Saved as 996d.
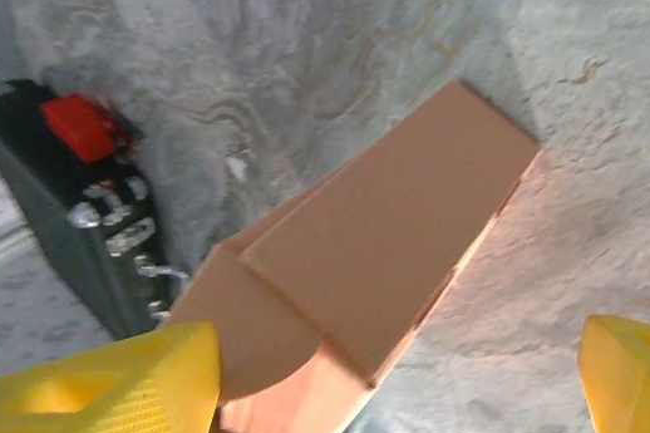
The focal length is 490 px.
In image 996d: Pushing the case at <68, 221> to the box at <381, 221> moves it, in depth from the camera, closer
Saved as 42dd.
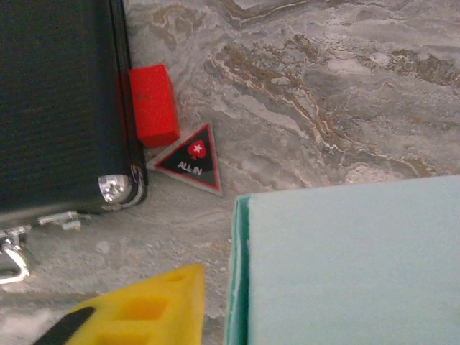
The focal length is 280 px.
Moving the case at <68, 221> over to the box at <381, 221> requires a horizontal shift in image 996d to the right.
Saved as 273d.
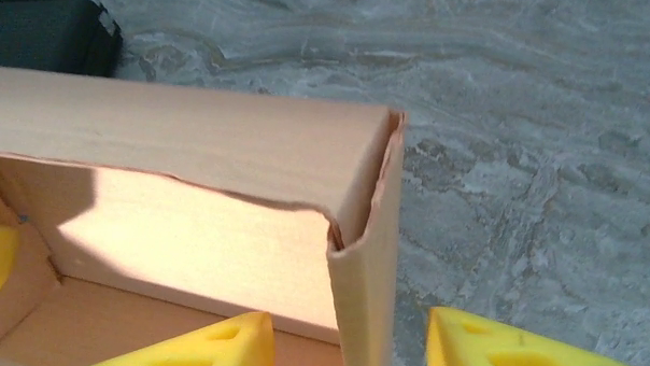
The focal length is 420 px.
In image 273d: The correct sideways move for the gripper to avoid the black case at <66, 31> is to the right.
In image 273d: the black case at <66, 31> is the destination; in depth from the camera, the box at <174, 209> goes farther
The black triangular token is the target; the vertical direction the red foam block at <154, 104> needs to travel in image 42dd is down.
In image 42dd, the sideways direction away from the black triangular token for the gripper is right.
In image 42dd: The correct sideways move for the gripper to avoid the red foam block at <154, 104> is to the right.
